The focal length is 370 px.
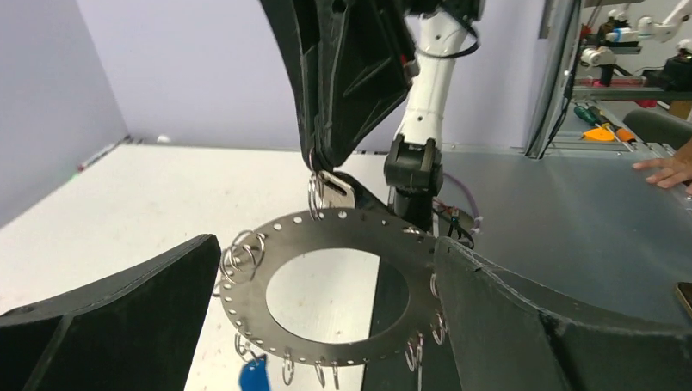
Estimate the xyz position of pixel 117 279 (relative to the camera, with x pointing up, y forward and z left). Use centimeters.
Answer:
(-2.2, 9.3, 5.9)

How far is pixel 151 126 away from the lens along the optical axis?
3.269ft

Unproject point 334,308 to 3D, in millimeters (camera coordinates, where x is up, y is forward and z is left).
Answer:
(-152, 497, 16)

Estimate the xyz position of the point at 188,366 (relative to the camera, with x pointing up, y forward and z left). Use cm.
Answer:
(-5.6, 12.0, 5.2)

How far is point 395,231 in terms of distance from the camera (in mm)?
173

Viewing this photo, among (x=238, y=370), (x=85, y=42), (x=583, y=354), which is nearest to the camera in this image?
(x=583, y=354)

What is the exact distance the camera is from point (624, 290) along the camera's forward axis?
0.506m

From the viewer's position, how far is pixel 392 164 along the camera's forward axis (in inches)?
21.79

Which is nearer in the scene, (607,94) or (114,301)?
(114,301)

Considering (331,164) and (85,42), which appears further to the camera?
(85,42)

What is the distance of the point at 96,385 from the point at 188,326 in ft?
0.145

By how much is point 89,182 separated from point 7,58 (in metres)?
0.270

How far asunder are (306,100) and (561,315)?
151mm

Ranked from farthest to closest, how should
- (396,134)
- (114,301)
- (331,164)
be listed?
(396,134) → (331,164) → (114,301)

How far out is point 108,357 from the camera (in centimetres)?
7.7

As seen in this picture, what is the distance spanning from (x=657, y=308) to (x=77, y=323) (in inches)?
24.49

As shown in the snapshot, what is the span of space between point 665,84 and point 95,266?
1.532 m

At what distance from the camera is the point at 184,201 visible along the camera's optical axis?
2.368 feet

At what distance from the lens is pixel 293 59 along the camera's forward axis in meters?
0.199

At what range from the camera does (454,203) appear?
0.683m

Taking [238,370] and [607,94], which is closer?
[238,370]

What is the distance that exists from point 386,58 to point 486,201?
0.535 metres

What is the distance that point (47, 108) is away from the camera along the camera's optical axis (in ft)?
2.582
